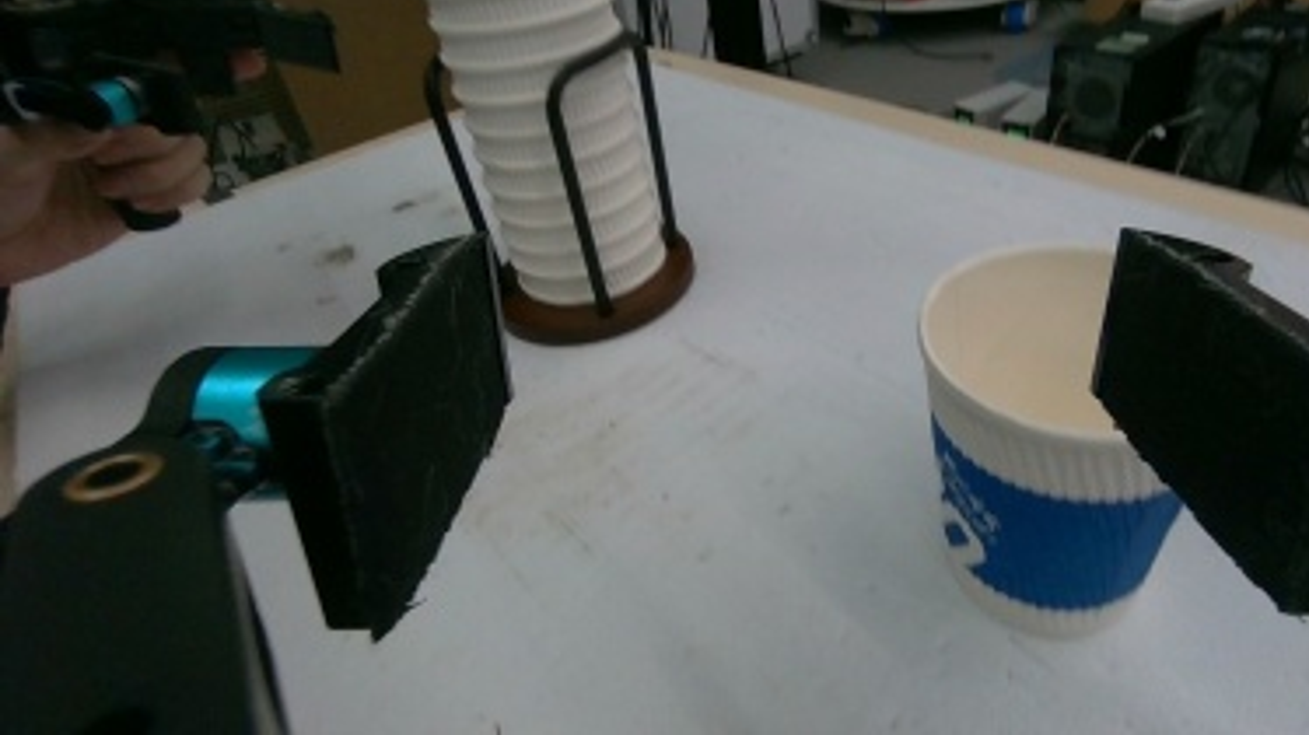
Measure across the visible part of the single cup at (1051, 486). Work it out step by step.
Actual size ≈ 10.7 cm
Edge pixels: (991, 258), (1089, 626)
Size in pixels = sqrt((1089 - 991)^2 + (626 - 258)^2) = 381 px
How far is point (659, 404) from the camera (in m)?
0.322
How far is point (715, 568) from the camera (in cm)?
25.1
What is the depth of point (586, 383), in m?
0.338
